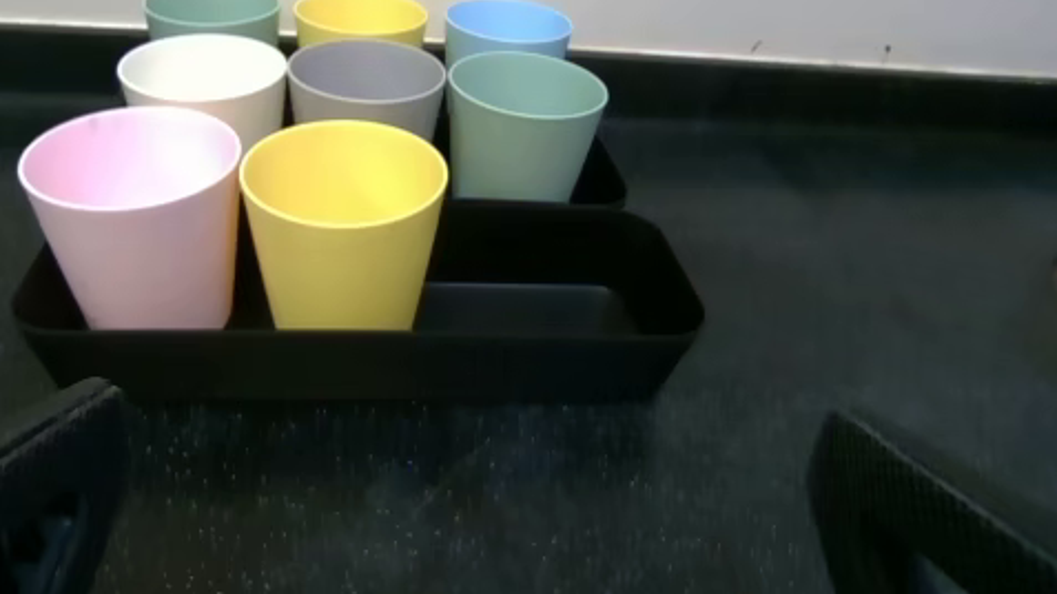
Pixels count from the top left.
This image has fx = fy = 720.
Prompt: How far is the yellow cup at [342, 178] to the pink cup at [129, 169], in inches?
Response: 3.3 in

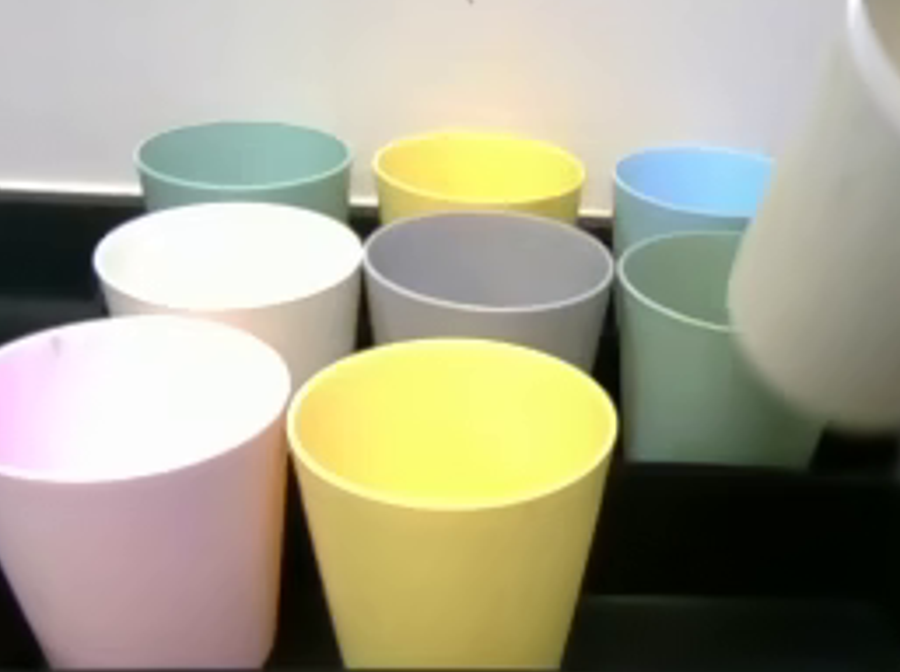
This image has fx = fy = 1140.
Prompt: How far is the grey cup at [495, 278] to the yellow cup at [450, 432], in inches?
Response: 3.5 in

